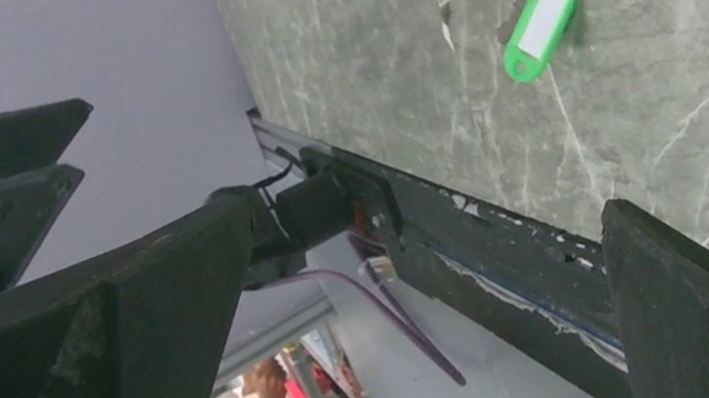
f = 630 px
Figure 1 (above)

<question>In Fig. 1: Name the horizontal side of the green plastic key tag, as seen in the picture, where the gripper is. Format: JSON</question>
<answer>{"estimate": "left"}</answer>
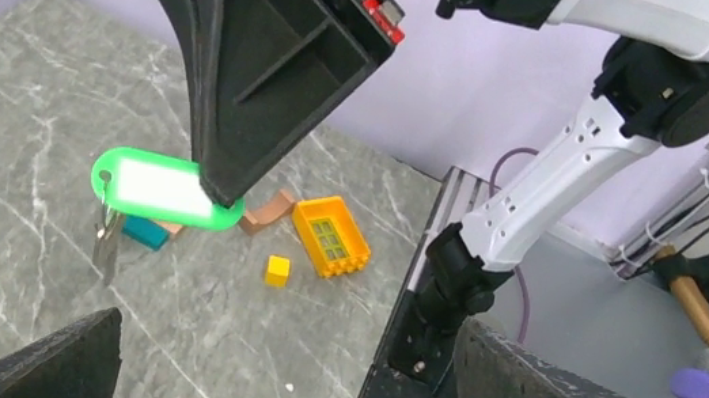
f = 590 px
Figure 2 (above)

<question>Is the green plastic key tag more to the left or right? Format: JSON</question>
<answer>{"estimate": "left"}</answer>
